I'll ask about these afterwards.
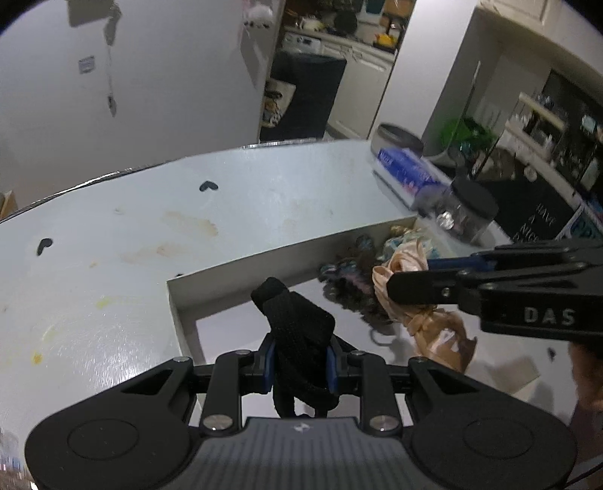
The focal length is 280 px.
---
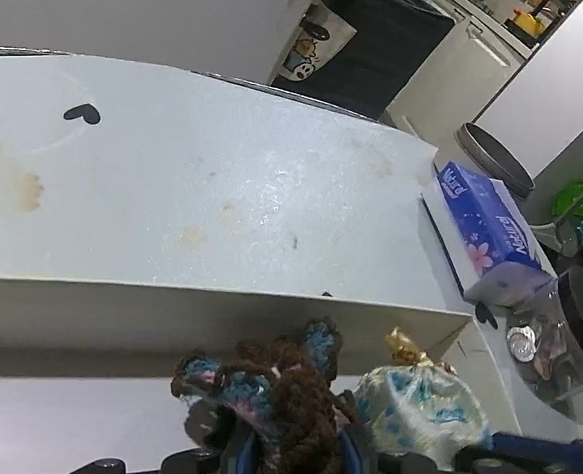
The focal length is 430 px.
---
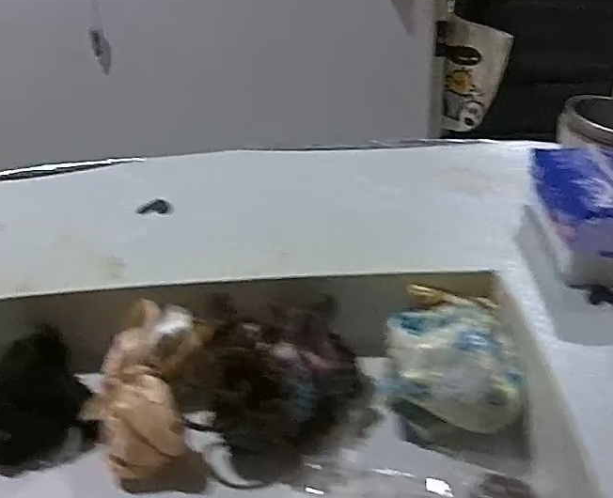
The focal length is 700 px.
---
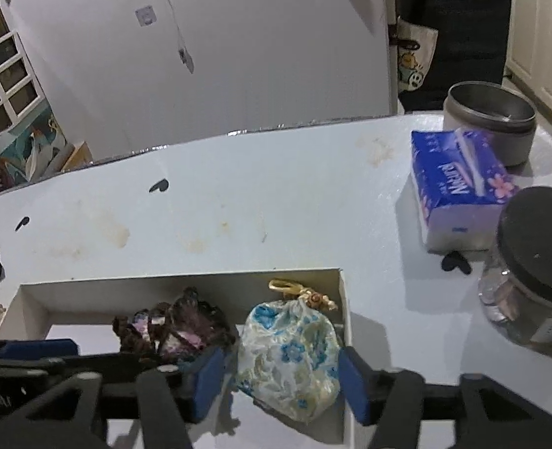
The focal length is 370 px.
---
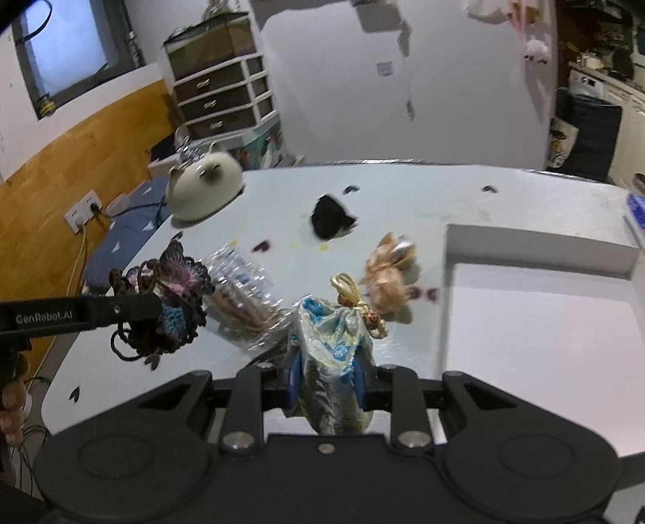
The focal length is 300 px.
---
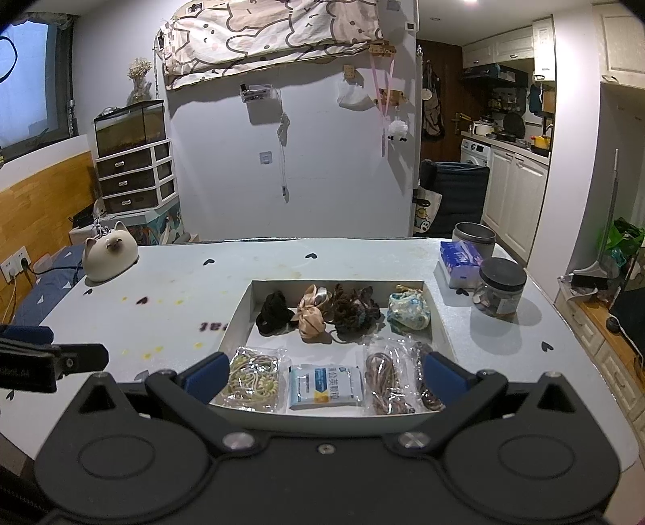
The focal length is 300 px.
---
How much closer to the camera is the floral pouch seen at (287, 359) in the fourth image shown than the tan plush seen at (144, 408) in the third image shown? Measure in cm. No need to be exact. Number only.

12

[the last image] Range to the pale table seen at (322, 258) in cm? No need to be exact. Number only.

70

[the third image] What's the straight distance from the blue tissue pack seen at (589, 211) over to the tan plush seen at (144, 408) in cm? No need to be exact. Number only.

31

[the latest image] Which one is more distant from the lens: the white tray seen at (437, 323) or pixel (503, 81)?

pixel (503, 81)

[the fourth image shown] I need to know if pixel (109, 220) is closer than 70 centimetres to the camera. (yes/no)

yes

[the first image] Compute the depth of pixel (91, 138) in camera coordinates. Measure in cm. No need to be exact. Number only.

69

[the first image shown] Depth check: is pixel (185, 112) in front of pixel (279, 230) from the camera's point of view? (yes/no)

no

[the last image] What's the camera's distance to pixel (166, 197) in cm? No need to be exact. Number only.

121

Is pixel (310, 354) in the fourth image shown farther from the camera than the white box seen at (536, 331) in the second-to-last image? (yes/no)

no

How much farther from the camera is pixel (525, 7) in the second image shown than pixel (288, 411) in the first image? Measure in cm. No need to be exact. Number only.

188

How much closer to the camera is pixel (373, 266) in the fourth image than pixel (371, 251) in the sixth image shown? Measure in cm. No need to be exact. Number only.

42

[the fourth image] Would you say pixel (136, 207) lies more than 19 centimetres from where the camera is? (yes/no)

yes

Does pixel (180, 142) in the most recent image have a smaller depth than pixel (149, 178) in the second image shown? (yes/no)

no

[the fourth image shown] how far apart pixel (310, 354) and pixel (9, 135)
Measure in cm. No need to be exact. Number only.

117

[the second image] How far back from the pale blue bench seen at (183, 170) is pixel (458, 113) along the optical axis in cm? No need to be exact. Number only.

160

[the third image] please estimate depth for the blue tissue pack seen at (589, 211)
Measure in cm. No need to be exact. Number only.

44

